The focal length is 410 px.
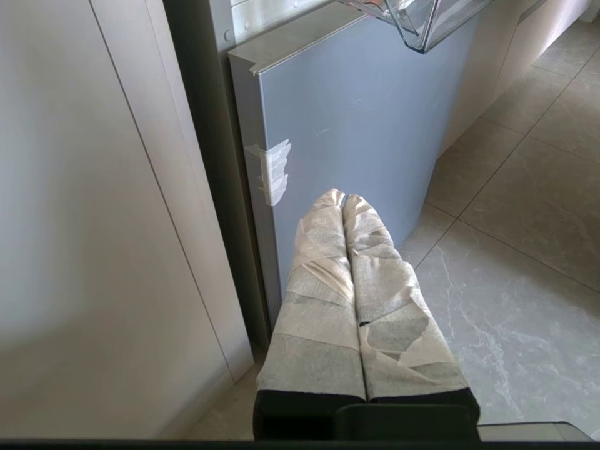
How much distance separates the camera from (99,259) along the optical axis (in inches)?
18.89

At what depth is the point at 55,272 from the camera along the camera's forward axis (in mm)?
442

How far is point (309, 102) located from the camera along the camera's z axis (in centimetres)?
50.1

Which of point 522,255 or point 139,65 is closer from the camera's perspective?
point 139,65

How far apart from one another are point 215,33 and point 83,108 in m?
0.143

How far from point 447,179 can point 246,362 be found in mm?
935

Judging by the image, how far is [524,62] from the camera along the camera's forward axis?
1.709 m

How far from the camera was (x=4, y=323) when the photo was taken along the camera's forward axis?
0.423 meters

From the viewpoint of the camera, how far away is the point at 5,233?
0.378 m

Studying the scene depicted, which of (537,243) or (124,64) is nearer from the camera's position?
(124,64)

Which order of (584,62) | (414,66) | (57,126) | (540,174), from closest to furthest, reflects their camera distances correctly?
(57,126), (414,66), (540,174), (584,62)

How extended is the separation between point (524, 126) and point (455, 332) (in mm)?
1003

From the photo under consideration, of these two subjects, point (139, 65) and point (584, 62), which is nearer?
point (139, 65)

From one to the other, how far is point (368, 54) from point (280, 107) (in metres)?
0.174

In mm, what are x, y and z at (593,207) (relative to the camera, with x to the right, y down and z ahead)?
(987, -60, 1366)

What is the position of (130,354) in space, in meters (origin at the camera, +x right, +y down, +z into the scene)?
(-0.251, 0.192, 0.616)

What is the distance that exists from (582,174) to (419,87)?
1.081 m

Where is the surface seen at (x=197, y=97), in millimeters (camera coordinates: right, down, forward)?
(-116, -146, 474)

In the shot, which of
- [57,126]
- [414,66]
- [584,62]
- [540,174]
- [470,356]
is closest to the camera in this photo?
[57,126]

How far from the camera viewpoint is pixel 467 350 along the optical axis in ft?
3.429

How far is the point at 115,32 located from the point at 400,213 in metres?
0.823

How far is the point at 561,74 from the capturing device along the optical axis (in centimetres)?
188.3

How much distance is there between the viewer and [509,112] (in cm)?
169.3
